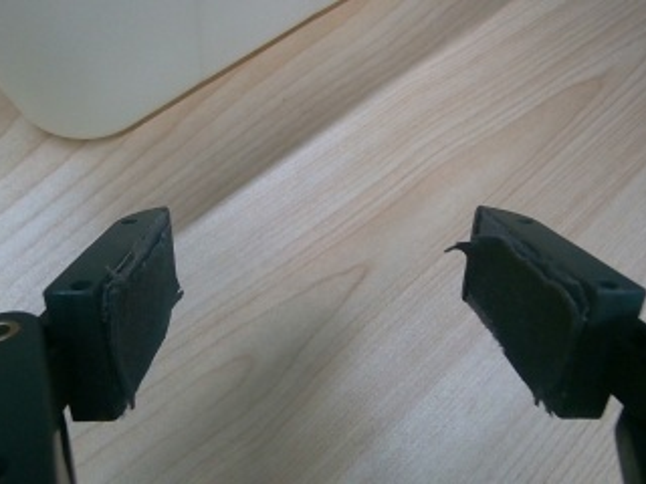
How far away from the viewer does the bare wooden table at (348, 182) sit? Answer in a sentence.
The picture puts the bare wooden table at (348, 182) at a depth of 16.0 centimeters.

camera to the spot at (212, 285) distance pls
Answer in a sentence.
The camera is separated from the spot at (212, 285) by 13.9 centimeters.

Report the depth value at the spot at (101, 134). Answer in a sentence.
The picture puts the spot at (101, 134) at a depth of 14.2 centimeters.

What's the z-distance of the spot at (223, 216) from the camera? Answer in a sentence.
From the lens, the spot at (223, 216) is about 14.7 centimeters away.

distance camera the spot at (632, 138)
Answer in a sentence.
The range from the camera to the spot at (632, 138) is 19.1 centimeters.

Say how far the bare wooden table at (348, 182) is from the spot at (101, 134). Answer in a sentence.
The real-world distance between the bare wooden table at (348, 182) and the spot at (101, 134) is approximately 8.6 centimeters.

How far does the spot at (73, 174) lie from the point of view of this shot? Answer in a sentence.
The spot at (73, 174) has a depth from the camera of 14.3 centimeters.

